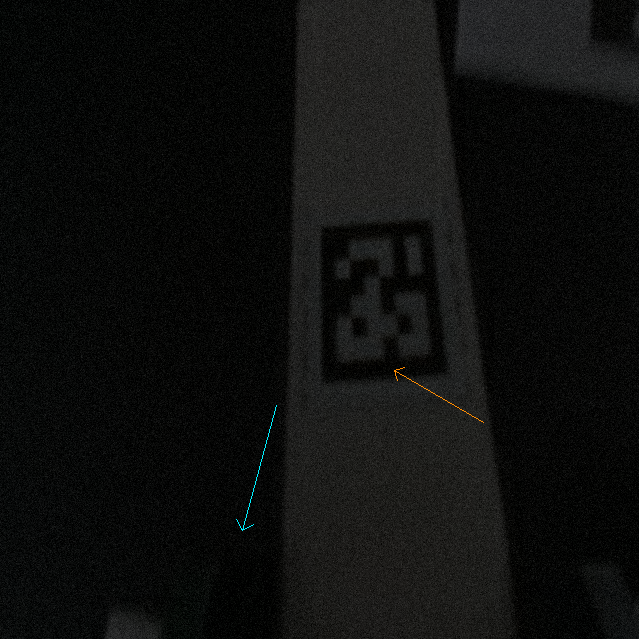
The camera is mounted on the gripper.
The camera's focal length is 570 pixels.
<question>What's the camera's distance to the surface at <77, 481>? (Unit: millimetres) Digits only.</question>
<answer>213</answer>
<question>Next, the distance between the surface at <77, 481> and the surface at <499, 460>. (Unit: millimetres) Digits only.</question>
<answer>152</answer>
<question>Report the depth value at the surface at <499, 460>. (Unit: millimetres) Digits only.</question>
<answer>200</answer>
